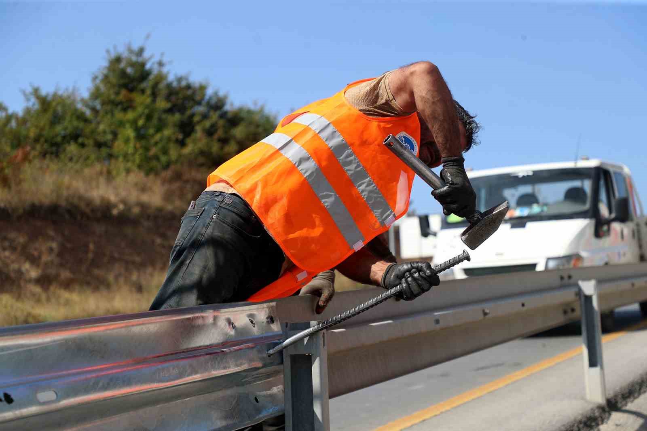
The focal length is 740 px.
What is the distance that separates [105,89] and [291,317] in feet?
79.3

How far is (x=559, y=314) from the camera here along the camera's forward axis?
518 cm

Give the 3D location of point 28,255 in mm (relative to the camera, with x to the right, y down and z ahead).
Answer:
(-6350, 865, 15820)

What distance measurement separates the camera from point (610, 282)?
6699 millimetres

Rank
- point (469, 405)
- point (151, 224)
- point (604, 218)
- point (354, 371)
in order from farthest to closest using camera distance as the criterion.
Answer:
point (151, 224) → point (604, 218) → point (469, 405) → point (354, 371)

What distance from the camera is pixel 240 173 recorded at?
9.20 ft

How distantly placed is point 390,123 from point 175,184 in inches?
790

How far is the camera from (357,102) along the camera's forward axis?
9.80 feet

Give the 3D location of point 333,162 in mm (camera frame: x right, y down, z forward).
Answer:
(40, -204, 2820)

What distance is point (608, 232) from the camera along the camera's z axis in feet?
31.9

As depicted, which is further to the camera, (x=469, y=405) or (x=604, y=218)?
(x=604, y=218)

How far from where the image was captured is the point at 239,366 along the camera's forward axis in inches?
79.8

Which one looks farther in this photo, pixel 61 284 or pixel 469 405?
pixel 61 284

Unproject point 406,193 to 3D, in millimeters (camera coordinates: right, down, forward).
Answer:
(345, -93, 3055)

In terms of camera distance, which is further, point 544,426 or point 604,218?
point 604,218

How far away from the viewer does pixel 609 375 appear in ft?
19.4

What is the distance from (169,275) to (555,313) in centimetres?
326

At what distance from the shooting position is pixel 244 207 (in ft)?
9.16

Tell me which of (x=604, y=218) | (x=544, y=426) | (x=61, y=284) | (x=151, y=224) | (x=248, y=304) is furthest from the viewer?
(x=151, y=224)

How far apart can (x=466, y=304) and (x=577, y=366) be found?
3452 millimetres

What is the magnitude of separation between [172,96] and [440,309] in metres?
24.9

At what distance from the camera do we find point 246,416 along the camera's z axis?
6.75 feet

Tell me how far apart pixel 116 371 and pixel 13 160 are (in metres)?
18.5
